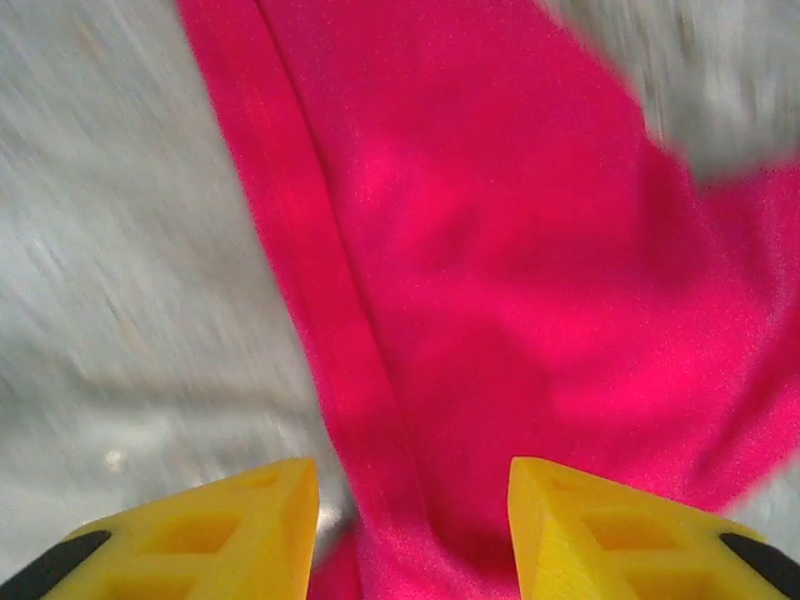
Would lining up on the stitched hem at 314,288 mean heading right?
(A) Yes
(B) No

B

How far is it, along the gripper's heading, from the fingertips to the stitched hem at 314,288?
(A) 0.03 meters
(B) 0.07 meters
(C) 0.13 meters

C

